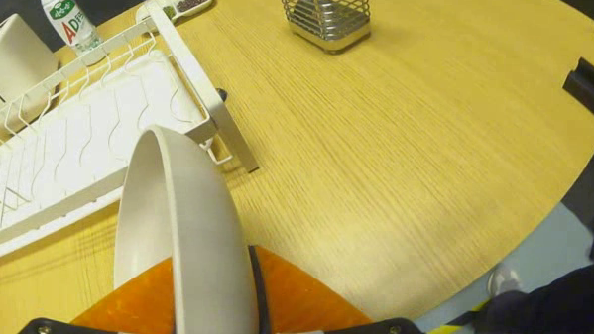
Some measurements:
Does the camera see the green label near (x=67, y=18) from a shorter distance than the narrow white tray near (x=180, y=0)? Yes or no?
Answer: Yes
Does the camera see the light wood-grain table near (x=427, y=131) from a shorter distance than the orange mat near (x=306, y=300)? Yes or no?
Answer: No
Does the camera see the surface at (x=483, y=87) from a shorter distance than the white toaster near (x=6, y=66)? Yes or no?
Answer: Yes
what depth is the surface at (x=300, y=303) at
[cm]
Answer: ~9.9 centimetres
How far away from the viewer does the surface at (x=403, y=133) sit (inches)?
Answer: ~9.5 inches
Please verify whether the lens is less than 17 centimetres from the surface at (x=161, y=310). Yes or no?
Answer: Yes
